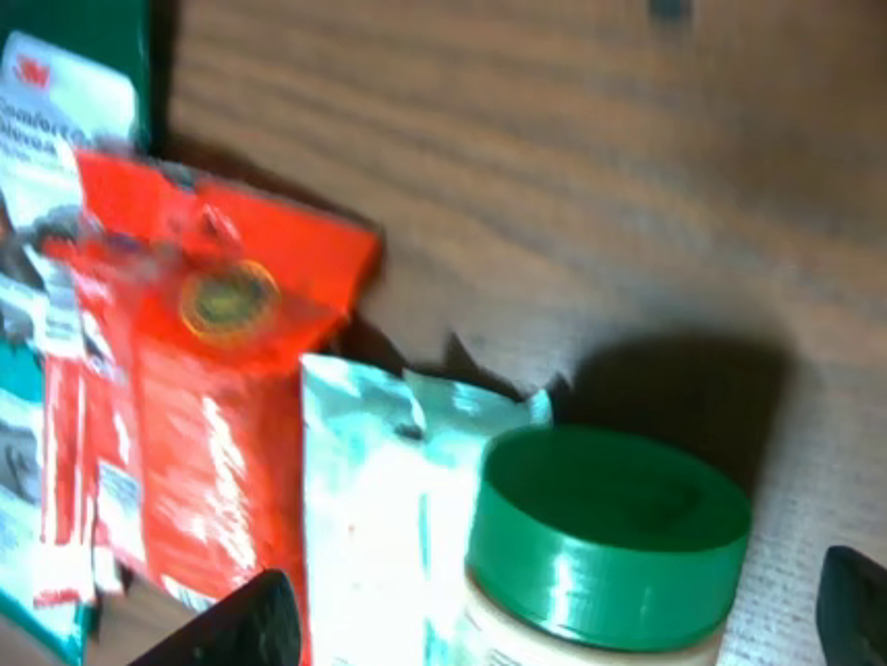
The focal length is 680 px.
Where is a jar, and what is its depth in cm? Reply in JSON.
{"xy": [610, 532], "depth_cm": 13.8}
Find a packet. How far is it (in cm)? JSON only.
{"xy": [403, 432], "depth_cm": 19.6}
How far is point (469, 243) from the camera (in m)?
0.199
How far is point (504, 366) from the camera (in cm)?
20.4
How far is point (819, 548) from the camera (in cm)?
18.0
